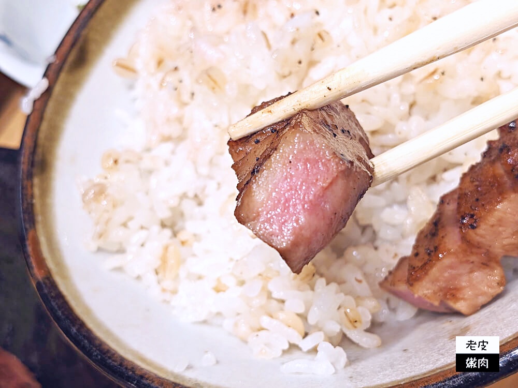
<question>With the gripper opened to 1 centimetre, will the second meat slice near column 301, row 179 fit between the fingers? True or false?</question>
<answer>false</answer>
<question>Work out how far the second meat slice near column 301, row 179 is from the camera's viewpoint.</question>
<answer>Its depth is about 14.6 centimetres.</answer>
